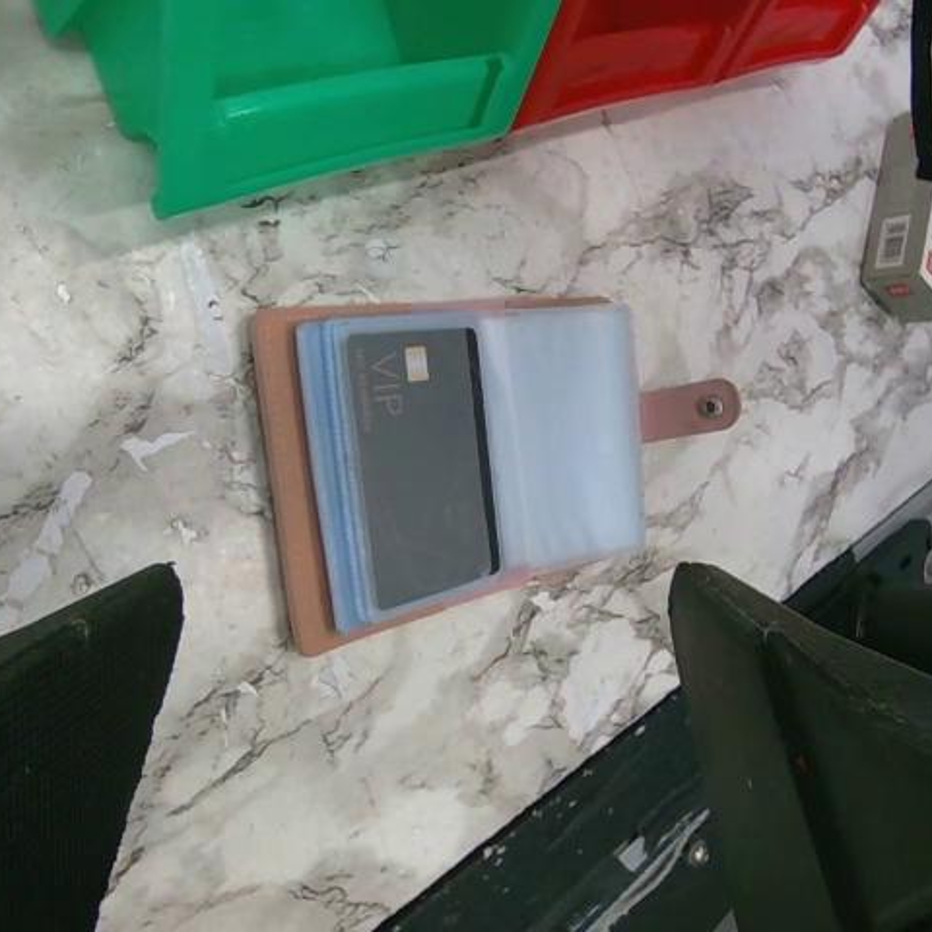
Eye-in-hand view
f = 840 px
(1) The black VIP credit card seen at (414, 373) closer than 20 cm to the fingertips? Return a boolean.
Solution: true
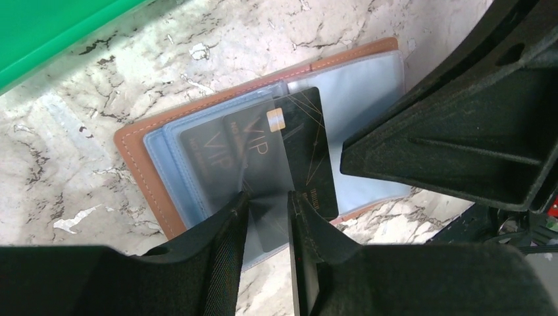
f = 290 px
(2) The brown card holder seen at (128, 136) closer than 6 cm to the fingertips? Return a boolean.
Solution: false
